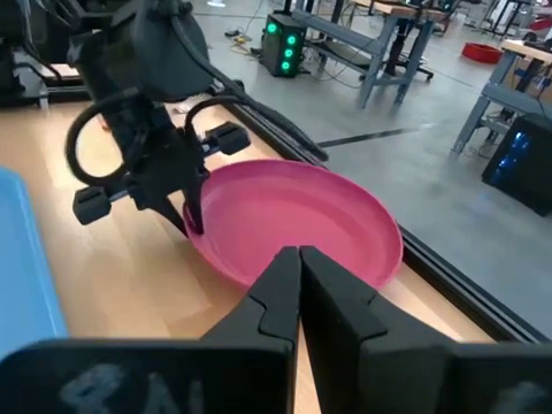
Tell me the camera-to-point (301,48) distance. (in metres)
Roughly 3.42m
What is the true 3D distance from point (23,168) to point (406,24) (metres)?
Roughly 3.67m
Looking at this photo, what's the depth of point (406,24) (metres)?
Roughly 3.40m
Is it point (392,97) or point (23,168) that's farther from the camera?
Point (392,97)
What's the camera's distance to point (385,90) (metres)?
Roughly 3.78m
